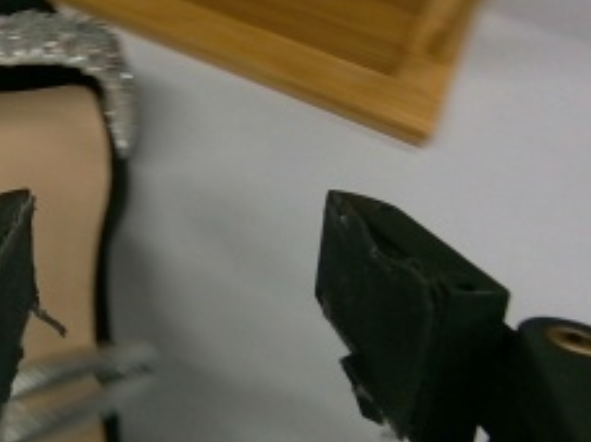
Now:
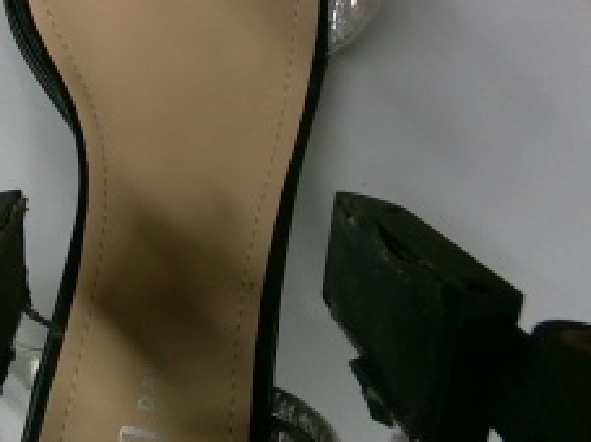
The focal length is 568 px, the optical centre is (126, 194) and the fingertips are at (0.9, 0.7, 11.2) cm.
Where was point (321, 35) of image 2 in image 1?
[111, 144]
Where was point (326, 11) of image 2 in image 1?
[110, 129]
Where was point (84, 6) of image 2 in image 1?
out of view
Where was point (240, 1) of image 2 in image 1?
[51, 137]
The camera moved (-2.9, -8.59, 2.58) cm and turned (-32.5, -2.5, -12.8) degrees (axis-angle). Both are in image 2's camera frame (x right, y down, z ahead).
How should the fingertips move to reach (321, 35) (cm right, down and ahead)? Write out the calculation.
In image 1: (111, 144)
Lens distortion: small
Without the rotation = (111, 144) rotated by (32.5, 2.5, 12.8) degrees = (193, -239)
Shift in y = -239 - 35 = -274 px
Pixels from centre = -239 - 194 = -433 px
Depth = (focal length · move down - pixels from centre · move ahead) / shift = (568 · (-8.59) - (-433) · 2.58) / (-274) = (-4879.12 - (-1117.14)) / (-274) = -3761.98 / (-274) = 13.7 cm
Right of the camera = (x - centre x) · depth / focal length = (321 - 126) · 13.7 / 568 = 4.7 cm
Down from the camera = (y - centre y) · depth / focal length = (35 - 194) · 13.7 / 568 = -3.8 cm
Offset = (right, down, depth) - fingertips = (4.7, -3.8, 13.7) - (0.9, 0.7, 11.2) = (3.8, -4.5, 2.5) cm
Is that point where the fingertips would close? no
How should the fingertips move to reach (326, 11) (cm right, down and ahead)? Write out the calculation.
In image 1: (110, 129)
Lens distortion: small
Without the rotation = (110, 129) rotated by (32.5, 2.5, 12.8) degrees = (197, -263)
Shift in y = -263 - 11 = -274 px
Pixels from centre = -263 - 194 = -457 px
Depth = (focal length · move down - pixels from centre · move ahead) / shift = (568 · (-8.59) - (-457) · 2.58) / (-274) = (-4879.12 - (-1179.06)) / (-274) = -3700.06 / (-274) = 13.5 cm
Right of the camera = (x - centre x) · depth / focal length = (326 - 126) · 13.5 / 568 = 4.8 cm
Down from the camera = (y - centre y) · depth / focal length = (11 - 194) · 13.5 / 568 = -4.3 cm
Offset = (right, down, depth) - fingertips = (4.8, -4.3, 13.5) - (0.9, 0.7, 11.2) = (3.9, -5.0, 2.3) cm
Is that point where the fingertips would close? no
